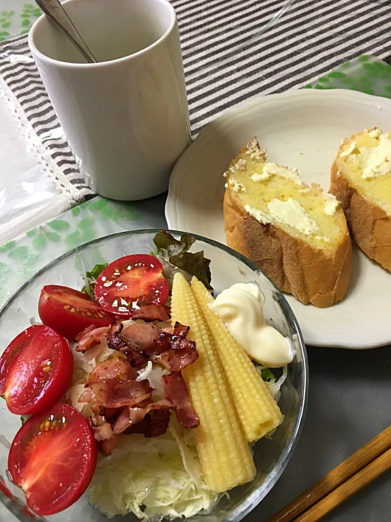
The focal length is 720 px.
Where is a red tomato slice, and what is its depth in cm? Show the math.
Pixel: (54, 458)
Edge pixels: (41, 515), (64, 404)
Apparent size = √((64 - 41)² + (515 - 404)²) = 113 px
Physical size ≈ 4.5 cm
Depth = focal length · physical size / apparent size = 720 · 4.5 / 113 = 28.7 cm
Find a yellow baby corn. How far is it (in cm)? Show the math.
Pixel: (212, 401)
Edge pixels: (179, 273), (233, 487)
Apparent size = √((233 - 179)² + (487 - 273)²) = 221 px
Physical size ≈ 8.9 cm
Depth = focal length · physical size / apparent size = 720 · 8.9 / 221 = 29.0 cm
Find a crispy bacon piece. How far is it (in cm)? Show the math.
Pixel: (117, 393)
Edge pixels: (81, 395), (152, 390)
Apparent size = √((152 - 81)² + (395 - 390)²) = 71 px
Physical size ≈ 2.9 cm
Depth = focal length · physical size / apparent size = 720 · 2.9 / 71 = 29.4 cm
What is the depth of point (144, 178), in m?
0.403
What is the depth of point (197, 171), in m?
0.411
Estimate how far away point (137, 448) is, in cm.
29.9
